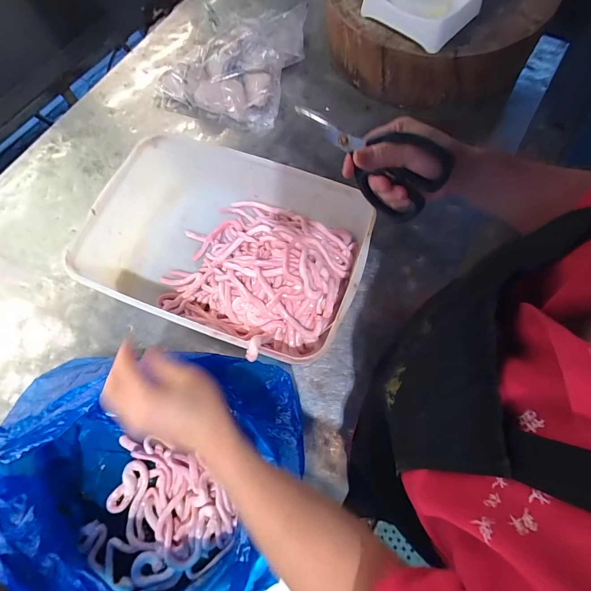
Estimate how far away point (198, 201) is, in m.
0.454
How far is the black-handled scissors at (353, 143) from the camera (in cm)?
37.3
